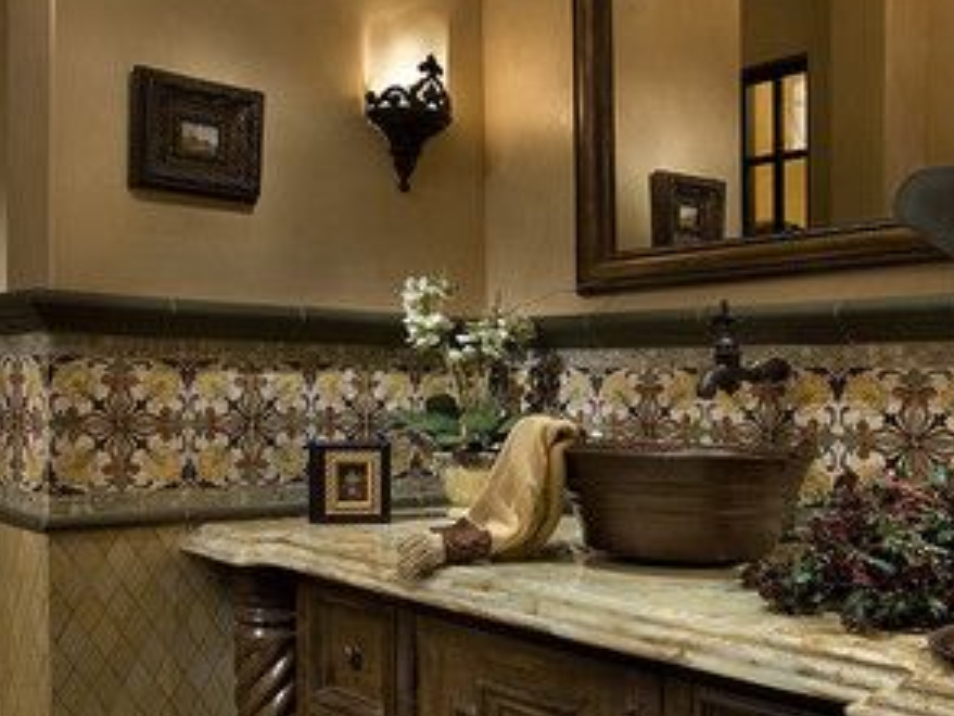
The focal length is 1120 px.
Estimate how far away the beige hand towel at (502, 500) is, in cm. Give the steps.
Endpoints: (566, 419), (408, 580)
Real span ≈ 38.3 cm
Span in the image = √((566 − 408)² + (580 − 419)²) = 226 px
Depth = focal length × real span ÷ span in the image = 1120 × 38.3 ÷ 226 = 189.8 cm
